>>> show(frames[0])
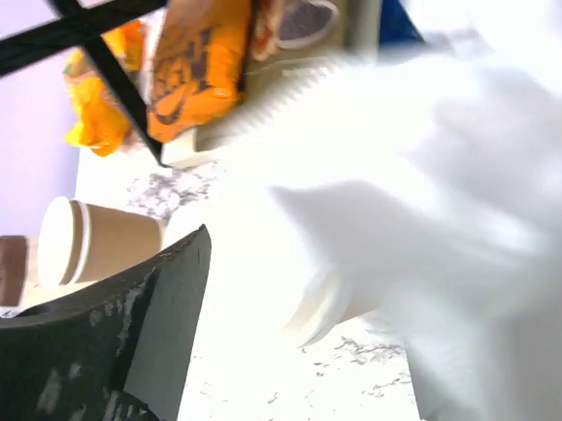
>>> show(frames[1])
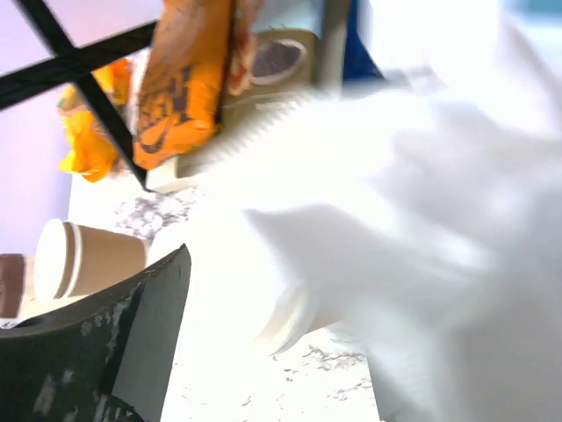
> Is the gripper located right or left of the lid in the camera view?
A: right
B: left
A: right
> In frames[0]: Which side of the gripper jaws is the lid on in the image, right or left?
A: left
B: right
A: left
